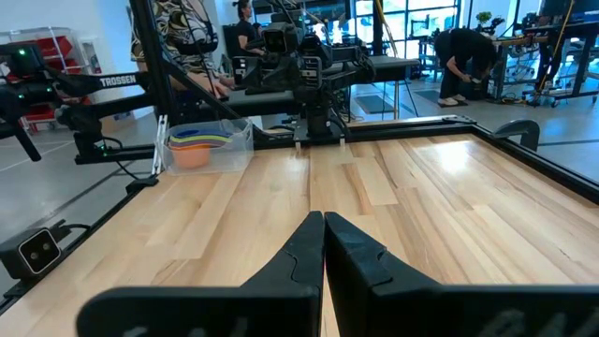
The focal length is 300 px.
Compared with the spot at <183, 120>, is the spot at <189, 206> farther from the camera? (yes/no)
No.

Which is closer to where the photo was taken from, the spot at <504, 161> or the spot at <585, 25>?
spot at <504, 161>

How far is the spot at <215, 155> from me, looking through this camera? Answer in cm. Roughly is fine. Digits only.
64

